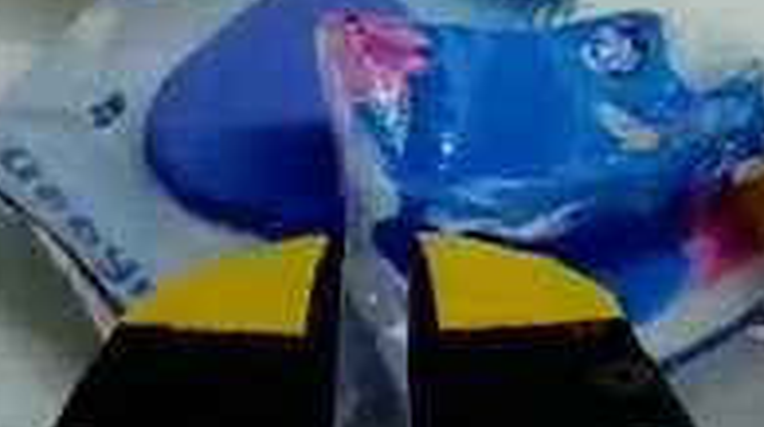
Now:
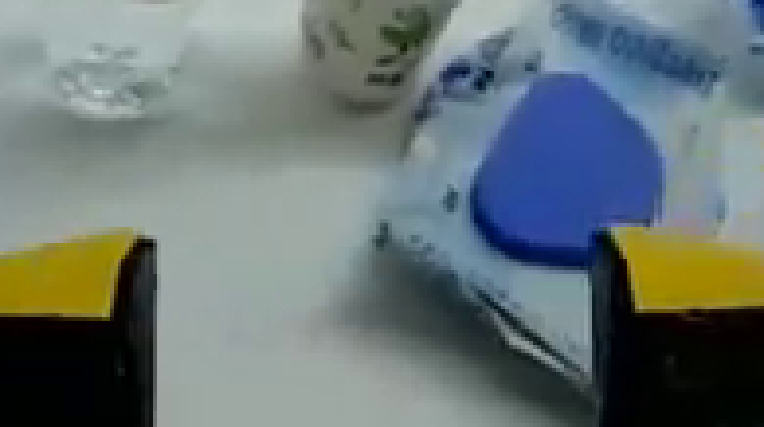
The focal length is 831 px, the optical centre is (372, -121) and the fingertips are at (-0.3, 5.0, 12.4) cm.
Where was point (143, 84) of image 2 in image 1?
out of view
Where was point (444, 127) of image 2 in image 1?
[138, 7]
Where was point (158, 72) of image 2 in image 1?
out of view
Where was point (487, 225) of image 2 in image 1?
[157, 156]
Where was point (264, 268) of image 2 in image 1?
out of view
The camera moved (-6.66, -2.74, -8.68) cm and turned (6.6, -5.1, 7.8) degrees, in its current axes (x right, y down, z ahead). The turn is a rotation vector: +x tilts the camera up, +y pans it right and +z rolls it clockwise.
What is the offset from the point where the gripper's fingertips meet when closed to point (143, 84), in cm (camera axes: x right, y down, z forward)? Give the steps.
Match in image 1: out of view, so can't triangulate
Depth ≈ 27.0 cm
Right of the camera ≈ -7.8 cm
Down from the camera ≈ 7.0 cm
Offset = (right, down, depth) − fingertips = (-7.8, 7.0, 27.0) − (-0.3, 5.0, 12.4) = (-7.5, 2.0, 14.6) cm
Between the fingers? no
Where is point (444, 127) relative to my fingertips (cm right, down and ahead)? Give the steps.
Match in image 1: (138, 7)
Lens distortion: small
Without the rotation = (138, 7) rotated by (-6.6, 5.1, -7.8) degrees = (237, 129)
Disparity in x = 237 − 444 = -207 px
Pixels from centre = 237 − 372 = -135 px
Depth = (focal length × move right − pixels from centre × move ahead) ÷ disparity = (831 × (-6.66) − (-135) × (-8.68)) ÷ (-207) = (-5534.46 − 1171.8) ÷ (-207) = -6706.26 ÷ (-207) = 32.4 cm
Right of the camera ≈ 2.9 cm
Down from the camera ≈ 10.0 cm
Offset = (right, down, depth) − fingertips = (2.9, 10.0, 32.4) − (-0.3, 5.0, 12.4) = (3.2, 5.0, 20.0) cm
Between the fingers? no
